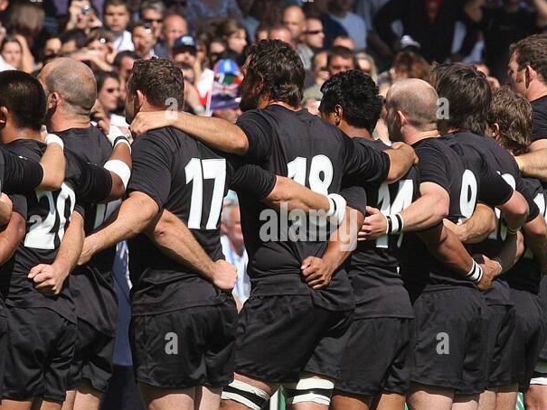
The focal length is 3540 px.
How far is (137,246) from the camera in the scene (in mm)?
15201

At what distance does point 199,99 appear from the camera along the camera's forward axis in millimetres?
25540

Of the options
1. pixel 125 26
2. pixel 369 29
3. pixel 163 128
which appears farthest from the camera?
pixel 369 29

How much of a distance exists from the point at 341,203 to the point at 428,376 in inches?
35.9

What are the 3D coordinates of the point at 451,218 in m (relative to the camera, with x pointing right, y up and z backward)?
(0.79, -0.06, -15.78)

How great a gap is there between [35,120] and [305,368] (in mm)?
1580

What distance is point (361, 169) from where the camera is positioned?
15495 millimetres

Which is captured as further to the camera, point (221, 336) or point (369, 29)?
point (369, 29)

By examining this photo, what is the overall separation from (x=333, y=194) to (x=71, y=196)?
1.13m

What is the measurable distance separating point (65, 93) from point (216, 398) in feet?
5.14

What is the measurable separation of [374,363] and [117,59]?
9.04m

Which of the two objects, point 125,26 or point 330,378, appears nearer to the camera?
point 330,378

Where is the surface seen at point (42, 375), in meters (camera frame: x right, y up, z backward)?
(-0.98, -0.72, -14.97)

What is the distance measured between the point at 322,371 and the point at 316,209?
2.37ft

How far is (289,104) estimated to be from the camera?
612 inches

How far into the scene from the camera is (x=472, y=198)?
51.8ft

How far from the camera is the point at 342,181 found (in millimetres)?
15588

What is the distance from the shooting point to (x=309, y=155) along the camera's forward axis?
602 inches

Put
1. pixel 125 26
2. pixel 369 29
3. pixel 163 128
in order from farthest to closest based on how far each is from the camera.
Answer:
pixel 369 29 → pixel 125 26 → pixel 163 128

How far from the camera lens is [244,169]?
15038 millimetres

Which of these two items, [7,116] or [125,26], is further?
[125,26]

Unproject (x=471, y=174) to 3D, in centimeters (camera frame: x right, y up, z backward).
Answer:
(88, 13, -1575)

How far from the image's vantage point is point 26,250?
15.1 meters
